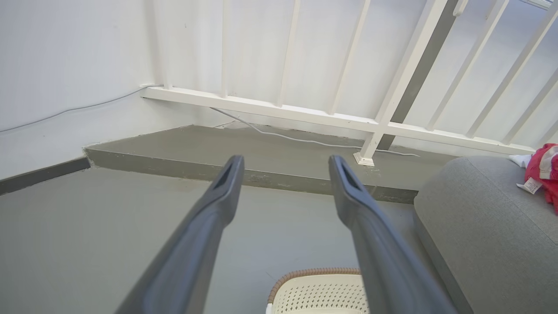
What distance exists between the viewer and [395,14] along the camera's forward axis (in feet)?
2.604

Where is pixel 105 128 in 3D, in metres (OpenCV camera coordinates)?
(-0.576, -0.067, 0.687)

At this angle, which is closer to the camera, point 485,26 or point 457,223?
point 457,223

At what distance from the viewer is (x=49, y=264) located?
1.485 ft

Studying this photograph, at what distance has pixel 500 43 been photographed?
804mm

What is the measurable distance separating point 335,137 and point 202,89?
635 millimetres

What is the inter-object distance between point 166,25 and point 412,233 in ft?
3.418

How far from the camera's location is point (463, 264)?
0.468 metres

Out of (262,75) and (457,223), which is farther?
(262,75)

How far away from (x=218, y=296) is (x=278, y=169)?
413mm

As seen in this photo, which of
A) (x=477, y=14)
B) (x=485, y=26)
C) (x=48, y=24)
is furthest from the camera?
(x=477, y=14)

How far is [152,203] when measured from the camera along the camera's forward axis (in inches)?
25.31

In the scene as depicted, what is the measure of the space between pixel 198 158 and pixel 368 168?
0.653 m

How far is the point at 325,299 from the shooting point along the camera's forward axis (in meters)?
0.461

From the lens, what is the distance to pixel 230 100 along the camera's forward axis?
0.728m

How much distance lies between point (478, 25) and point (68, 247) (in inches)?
59.76

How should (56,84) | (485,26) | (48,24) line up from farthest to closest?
1. (485,26)
2. (56,84)
3. (48,24)

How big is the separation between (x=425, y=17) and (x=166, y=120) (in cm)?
93.7

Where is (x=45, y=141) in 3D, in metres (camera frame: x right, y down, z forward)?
(-0.688, -0.023, 0.589)

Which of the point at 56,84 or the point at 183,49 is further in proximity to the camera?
the point at 183,49

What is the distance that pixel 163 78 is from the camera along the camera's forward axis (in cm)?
69.6

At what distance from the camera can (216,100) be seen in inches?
28.62

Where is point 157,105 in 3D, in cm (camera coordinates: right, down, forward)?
(-44.4, -15.9, 76.7)
